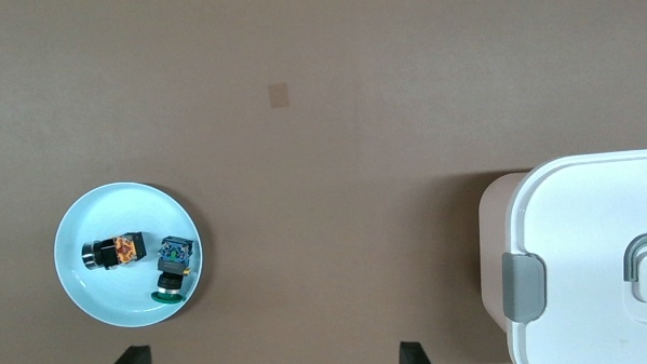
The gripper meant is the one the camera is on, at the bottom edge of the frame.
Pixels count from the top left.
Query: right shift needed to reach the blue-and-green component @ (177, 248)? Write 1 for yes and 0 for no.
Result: 0
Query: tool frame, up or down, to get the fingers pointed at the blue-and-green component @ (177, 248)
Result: down
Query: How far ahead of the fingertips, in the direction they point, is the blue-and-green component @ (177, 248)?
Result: 0.343 meters
